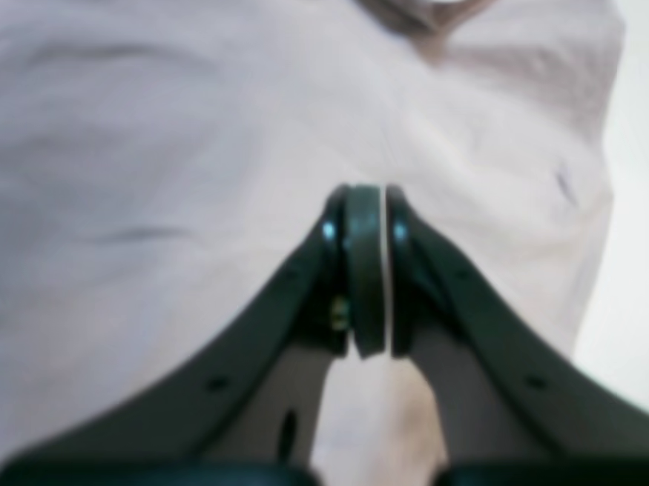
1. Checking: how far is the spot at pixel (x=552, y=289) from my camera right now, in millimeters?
191 mm
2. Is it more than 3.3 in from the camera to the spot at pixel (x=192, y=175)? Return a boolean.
true
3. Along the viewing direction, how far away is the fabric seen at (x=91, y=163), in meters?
0.191 m
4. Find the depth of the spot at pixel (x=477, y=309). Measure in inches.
2.8 in
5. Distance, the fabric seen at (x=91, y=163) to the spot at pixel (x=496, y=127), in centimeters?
18.9 cm
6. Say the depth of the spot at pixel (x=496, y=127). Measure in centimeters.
19.7 cm
